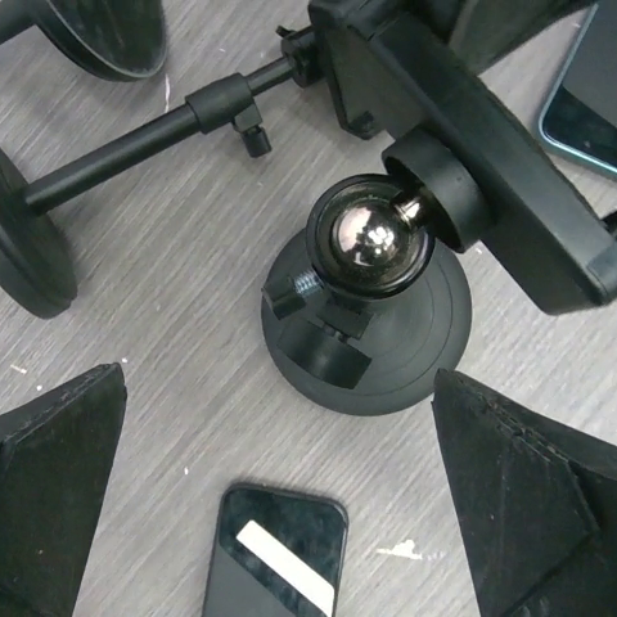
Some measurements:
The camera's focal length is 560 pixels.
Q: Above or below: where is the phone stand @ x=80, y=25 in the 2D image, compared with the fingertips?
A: The phone stand @ x=80, y=25 appears above the fingertips in the 2D image.
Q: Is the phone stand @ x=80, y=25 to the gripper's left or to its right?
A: From the hand's current position, the phone stand @ x=80, y=25 is to the left.
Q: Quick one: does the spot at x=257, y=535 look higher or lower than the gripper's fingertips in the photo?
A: In the photo, the spot at x=257, y=535 appears lower than the gripper's fingertips.
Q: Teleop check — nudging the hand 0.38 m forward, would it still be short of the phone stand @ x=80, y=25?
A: no
